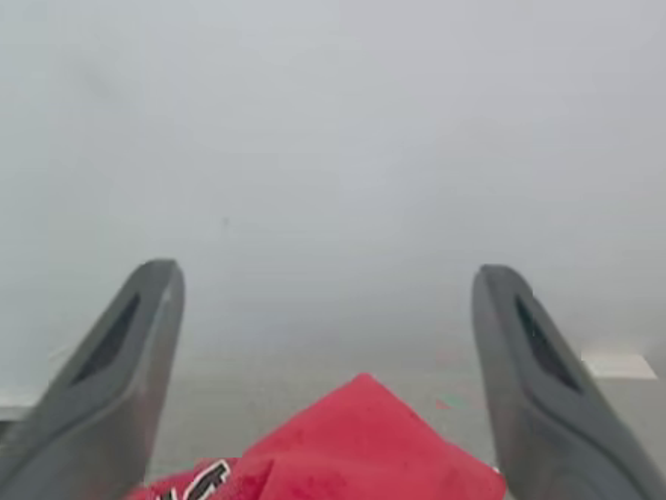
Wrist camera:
Depth to the spot at (460, 232), please.
1: 39.7 cm
2: 63.4 cm
Answer:
2
Let me know the depth of the spot at (539, 37).
1: 172.6 cm
2: 96.5 cm
3: 53.9 cm
4: 30.1 cm
Answer:
3
What is the distance between the camera and the spot at (244, 108)?
1: 56.6 cm
2: 28.9 cm
3: 40.4 cm
Answer:
1
how far away is the spot at (607, 40) from the camera in this shot
1: 98.3 cm
2: 178.5 cm
3: 54.1 cm
Answer:
3
So how far away from us is the spot at (585, 79) in this picture?
1: 561.7 cm
2: 55.8 cm
3: 260.1 cm
4: 120.4 cm
Answer:
2
